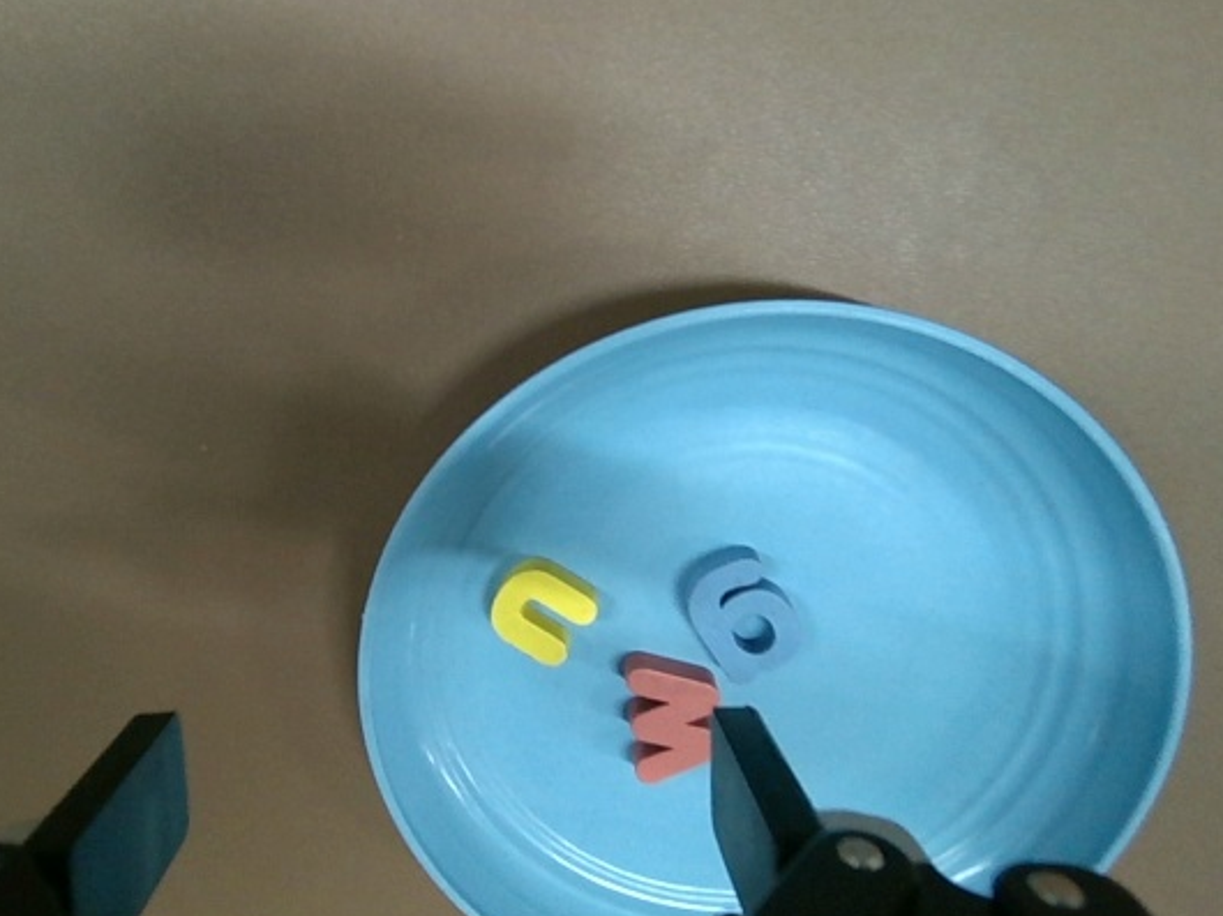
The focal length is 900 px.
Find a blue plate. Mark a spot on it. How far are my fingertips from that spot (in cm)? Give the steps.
Where the fingertips would meet: pixel (449, 721), depth ≈ 16.4 cm
Blue plate: pixel (981, 691), depth ≈ 23.4 cm
Forward = object depth − fingertip depth = 23.4 − 16.4 = 7.0 cm
Right of the fingertips ≈ 13.6 cm
Down from the fingertips ≈ 1.8 cm
Straight-line distance = √(forward² + right² + down²) = √(7.0² + 13.6² + 1.8²) = 15.4 cm
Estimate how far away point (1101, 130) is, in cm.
20.2
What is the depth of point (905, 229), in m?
0.21
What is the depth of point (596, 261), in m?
0.21
